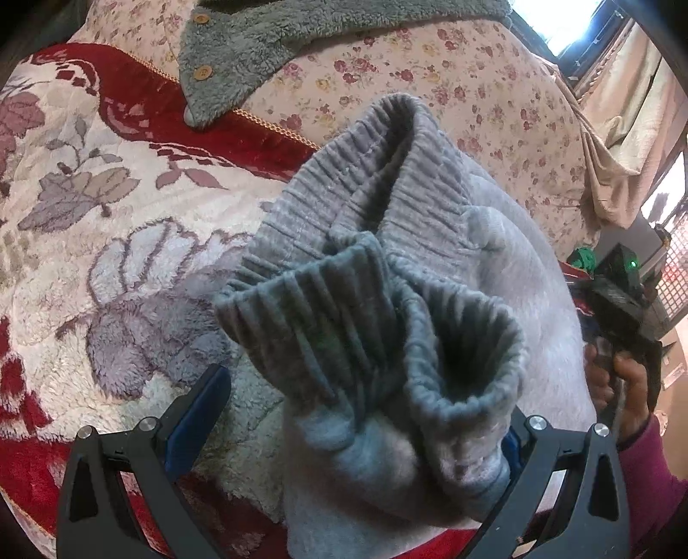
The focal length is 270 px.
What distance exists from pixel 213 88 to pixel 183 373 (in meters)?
0.364

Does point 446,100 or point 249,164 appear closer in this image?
point 249,164

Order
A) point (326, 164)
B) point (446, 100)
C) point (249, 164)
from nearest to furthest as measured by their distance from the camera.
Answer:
point (326, 164), point (249, 164), point (446, 100)

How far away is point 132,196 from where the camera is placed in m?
0.166

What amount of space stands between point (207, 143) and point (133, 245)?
229 mm

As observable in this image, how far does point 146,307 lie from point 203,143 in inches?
10.89

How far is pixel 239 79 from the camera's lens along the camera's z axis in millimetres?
258

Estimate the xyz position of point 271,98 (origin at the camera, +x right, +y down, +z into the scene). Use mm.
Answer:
(-102, -279, 303)

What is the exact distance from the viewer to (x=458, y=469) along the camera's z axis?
53mm

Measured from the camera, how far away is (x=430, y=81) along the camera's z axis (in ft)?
1.111

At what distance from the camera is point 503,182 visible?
17.99 inches

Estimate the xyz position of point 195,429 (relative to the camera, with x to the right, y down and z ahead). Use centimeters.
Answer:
(-5.2, 4.9, 7.3)

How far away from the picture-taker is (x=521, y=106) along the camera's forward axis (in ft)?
1.225

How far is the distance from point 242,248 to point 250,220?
3.8 centimetres

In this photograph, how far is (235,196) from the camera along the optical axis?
22.4cm

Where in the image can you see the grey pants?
[495,267]

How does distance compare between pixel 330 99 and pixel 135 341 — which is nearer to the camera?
pixel 135 341

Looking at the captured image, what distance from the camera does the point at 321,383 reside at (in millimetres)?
73
